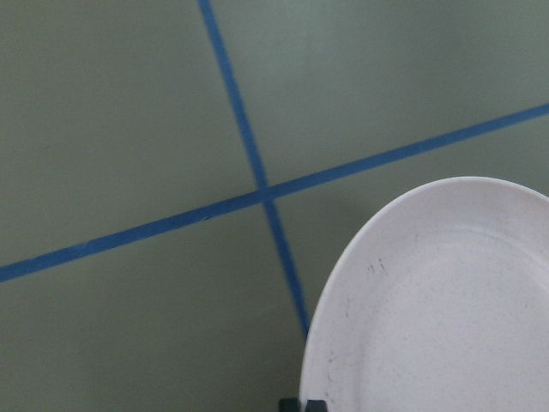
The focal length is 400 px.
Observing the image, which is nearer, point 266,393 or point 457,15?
point 266,393

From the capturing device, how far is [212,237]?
29.2 centimetres

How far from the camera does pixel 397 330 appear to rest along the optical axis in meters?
0.21

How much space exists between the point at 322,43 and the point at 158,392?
30.3 centimetres

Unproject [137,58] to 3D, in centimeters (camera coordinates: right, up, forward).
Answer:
(-10.8, 11.8, 31.4)

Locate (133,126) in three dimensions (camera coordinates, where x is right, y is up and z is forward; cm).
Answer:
(-10.7, 6.2, 30.1)

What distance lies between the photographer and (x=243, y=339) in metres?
0.28

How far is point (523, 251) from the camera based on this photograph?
23.6 cm

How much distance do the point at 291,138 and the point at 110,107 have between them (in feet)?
0.46

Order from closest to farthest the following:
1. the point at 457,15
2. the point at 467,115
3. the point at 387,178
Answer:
the point at 387,178 → the point at 467,115 → the point at 457,15

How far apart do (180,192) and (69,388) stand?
147 mm

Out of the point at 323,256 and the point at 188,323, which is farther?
the point at 323,256

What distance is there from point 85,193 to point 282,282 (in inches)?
6.11

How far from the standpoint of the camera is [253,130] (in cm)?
31.7

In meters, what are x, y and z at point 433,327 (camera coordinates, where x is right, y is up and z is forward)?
(0.085, -0.064, 0.214)

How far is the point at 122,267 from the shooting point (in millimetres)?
277

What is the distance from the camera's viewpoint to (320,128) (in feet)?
1.08

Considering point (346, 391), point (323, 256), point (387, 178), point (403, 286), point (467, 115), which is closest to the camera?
point (346, 391)

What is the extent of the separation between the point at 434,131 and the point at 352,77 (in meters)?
0.09

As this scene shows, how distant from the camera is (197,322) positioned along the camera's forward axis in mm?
278

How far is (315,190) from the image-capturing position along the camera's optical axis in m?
0.32

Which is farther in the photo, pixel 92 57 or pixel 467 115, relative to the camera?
pixel 467 115

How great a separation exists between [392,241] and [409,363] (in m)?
0.06
